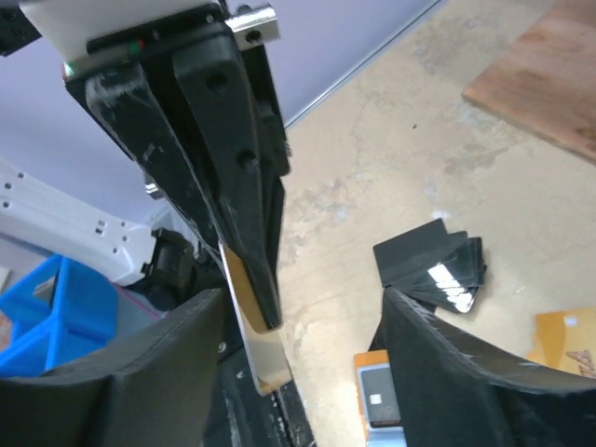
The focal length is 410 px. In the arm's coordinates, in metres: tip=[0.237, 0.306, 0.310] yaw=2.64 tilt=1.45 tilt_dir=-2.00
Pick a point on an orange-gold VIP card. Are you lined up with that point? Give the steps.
Orange-gold VIP card: at (578, 348)
Spot straight below the gripper: (478, 425)
Gap right in the image ≈ 0.094 m
Gap up in the image ≈ 0.045 m
Image right, in the arm's axes = (cos(yaw), sin(yaw)) = (cos(2.64), sin(2.64)) = (-0.877, 0.481)
Image up, in the arm's axes = (-sin(yaw), cos(yaw)) = (-0.481, -0.877)
Move = gap right × image right + gap up × image up = 0.094 × (-0.877, 0.481) + 0.045 × (-0.481, -0.877) = (-0.104, 0.006) m
Target = tip + move = (0.237, 0.306) + (-0.104, 0.006) = (0.133, 0.312) m
Distance to move = √((-0.104)² + 0.006²) = 0.104 m
Lined up (within 0.02 m)? 0.104 ≥ 0.02, so no
